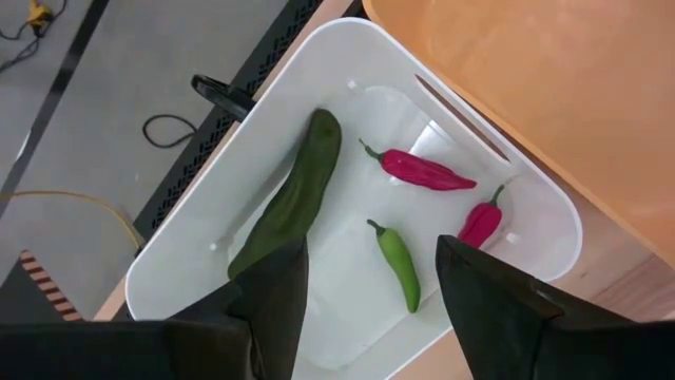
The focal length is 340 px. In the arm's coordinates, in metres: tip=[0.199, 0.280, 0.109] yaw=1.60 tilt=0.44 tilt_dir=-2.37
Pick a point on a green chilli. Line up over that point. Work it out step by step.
Green chilli: pixel (400, 263)
Where the gripper would land: (411, 219)
Error right in the image ≈ -0.006 m
Error up in the image ≈ -0.026 m
Image right, in the arm's axes = (cos(yaw), sin(yaw)) = (cos(1.60), sin(1.60)) = (-0.029, 1.000)
Image up, in the arm's axes = (-sin(yaw), cos(yaw)) = (-1.000, -0.029)
Move = error right × image right + error up × image up = -0.006 × (-0.029, 1.000) + (-0.026) × (-1.000, -0.029) = (0.026, -0.005) m
New position = tip + move = (0.199, 0.280) + (0.026, -0.005) = (0.225, 0.275) m
Distance to move = √(0.026² + (-0.005)²) = 0.026 m
Lined up before moving (within 0.02 m)? 0.026 ≥ 0.02, so no
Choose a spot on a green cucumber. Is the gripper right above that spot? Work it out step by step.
Green cucumber: pixel (295, 195)
Where the gripper would land: (411, 219)
Error right in the image ≈ -0.065 m
Error up in the image ≈ 0.016 m
Image right, in the arm's axes = (cos(yaw), sin(yaw)) = (cos(1.60), sin(1.60)) = (-0.029, 1.000)
Image up, in the arm's axes = (-sin(yaw), cos(yaw)) = (-1.000, -0.029)
Move = error right × image right + error up × image up = -0.065 × (-0.029, 1.000) + 0.016 × (-1.000, -0.029) = (-0.014, -0.065) m
New position = tip + move = (0.199, 0.280) + (-0.014, -0.065) = (0.185, 0.215) m
Distance to move = √((-0.014)² + (-0.065)²) = 0.066 m
Lined up (within 0.02 m)? 0.066 ≥ 0.02, so no
